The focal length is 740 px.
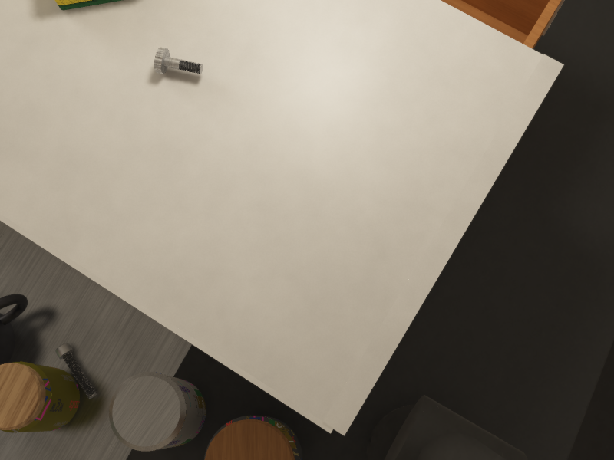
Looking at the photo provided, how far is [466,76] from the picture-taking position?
0.559 m

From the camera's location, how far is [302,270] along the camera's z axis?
0.525m

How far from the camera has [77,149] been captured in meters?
0.550

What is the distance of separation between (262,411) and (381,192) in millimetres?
313

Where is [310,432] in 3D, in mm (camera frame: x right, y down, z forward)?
(3, 202, 742)

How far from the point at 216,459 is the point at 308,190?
24.0cm

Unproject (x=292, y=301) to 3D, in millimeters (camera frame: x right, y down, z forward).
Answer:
(-10, 50, 519)

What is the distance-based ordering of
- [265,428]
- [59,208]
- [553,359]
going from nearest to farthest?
[59,208] < [265,428] < [553,359]

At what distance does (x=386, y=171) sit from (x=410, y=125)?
1.58 inches

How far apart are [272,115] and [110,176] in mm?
128

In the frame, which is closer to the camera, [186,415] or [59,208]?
[59,208]

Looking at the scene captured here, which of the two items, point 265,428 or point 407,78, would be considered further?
point 265,428

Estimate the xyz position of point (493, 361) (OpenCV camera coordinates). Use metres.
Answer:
(0.190, 0.134, 0.756)

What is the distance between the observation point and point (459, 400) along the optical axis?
74.7 cm

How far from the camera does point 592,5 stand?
33.57 inches

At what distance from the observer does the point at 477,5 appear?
2.285 feet

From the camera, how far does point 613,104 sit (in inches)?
32.37

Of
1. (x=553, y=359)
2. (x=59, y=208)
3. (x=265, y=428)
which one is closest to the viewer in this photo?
(x=59, y=208)

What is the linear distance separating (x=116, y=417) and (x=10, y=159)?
23.3cm

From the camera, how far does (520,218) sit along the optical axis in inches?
31.18

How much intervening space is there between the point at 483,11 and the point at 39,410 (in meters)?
0.543

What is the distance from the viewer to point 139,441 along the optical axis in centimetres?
62.4
